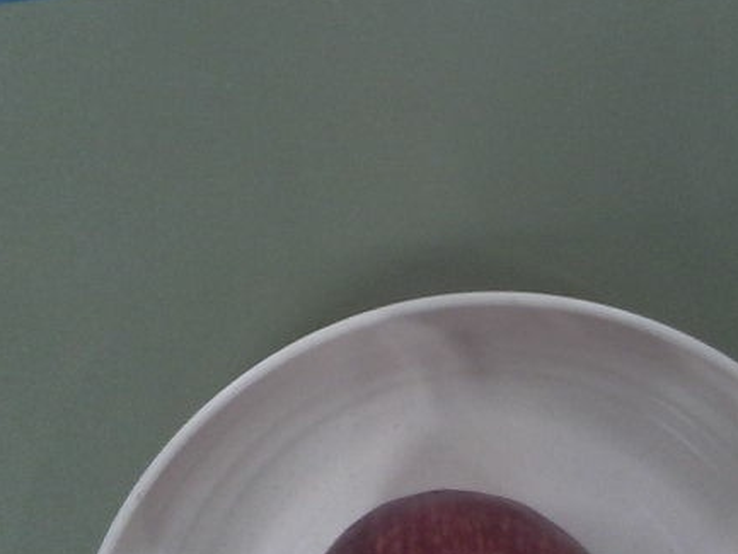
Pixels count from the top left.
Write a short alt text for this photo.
A dark red, rounded object sits in a pale dish on a grey-green surface, with both partly cut off by the bottom of the frame.
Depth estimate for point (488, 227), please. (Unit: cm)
About 20.2 centimetres.
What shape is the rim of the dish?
The visible part of the rim is a smooth curved arc, as if the dish is round.
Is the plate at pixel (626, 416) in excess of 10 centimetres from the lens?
Yes.
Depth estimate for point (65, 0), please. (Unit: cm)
I'd say 21.0 centimetres.
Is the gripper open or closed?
You can't tell, because no part of the gripper is visible in this photo.
